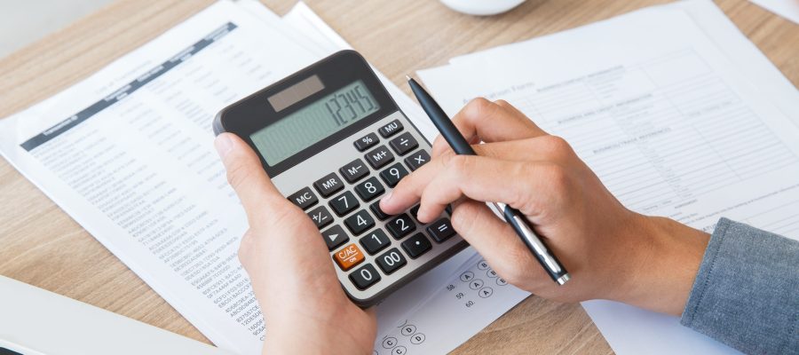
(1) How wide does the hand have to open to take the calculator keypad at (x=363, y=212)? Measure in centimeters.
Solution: 8.6cm
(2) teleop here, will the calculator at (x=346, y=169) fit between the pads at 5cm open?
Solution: No
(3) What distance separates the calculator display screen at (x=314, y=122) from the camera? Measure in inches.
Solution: 26.9in
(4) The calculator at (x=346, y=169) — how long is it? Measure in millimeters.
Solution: 140mm
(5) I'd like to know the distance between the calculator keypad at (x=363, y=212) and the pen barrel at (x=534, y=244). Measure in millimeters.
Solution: 110mm
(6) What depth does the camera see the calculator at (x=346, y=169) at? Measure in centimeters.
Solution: 67.1cm
